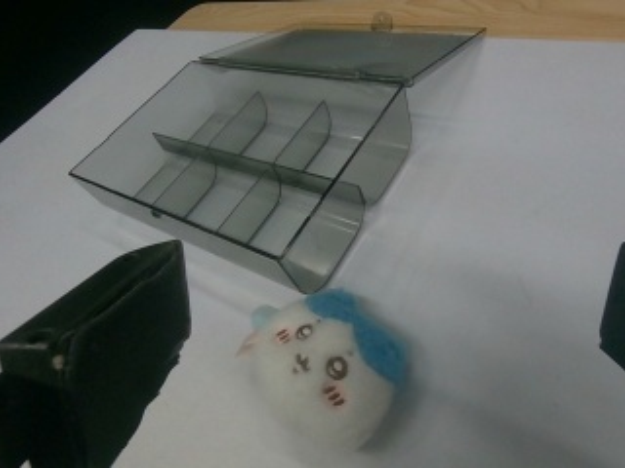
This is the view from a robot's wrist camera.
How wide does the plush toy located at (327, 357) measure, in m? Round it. 0.05m
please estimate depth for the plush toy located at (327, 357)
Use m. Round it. 0.16m
